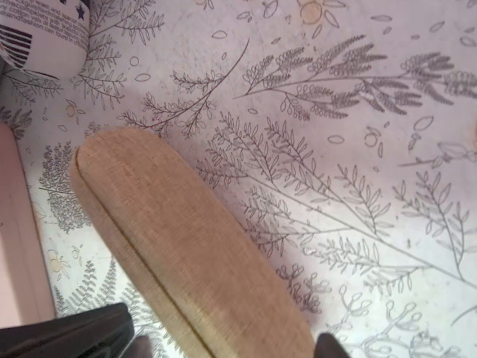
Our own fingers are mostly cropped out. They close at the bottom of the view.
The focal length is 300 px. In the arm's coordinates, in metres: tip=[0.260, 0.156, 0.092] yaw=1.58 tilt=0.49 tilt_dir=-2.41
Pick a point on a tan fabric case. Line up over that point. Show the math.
Tan fabric case: pixel (216, 295)
Where the gripper would land: (271, 284)
Offset right in the image ~ -0.018 m
Offset up in the image ~ 0.003 m
Image right, in the arm's axes = (cos(yaw), sin(yaw)) = (cos(1.58), sin(1.58)) = (-0.009, 1.000)
Image up, in the arm's axes = (-sin(yaw), cos(yaw)) = (-1.000, -0.009)
Move = offset right * image right + offset up * image up = -0.018 * (-0.009, 1.000) + 0.003 * (-1.000, -0.009) = (-0.003, -0.018) m
New position = tip + move = (0.260, 0.156) + (-0.003, -0.018) = (0.257, 0.138) m
Distance to move = sqrt((-0.003)**2 + (-0.018)**2) = 0.018 m
Already lined up (within 0.02 m)? 0.018 < 0.02, so yes
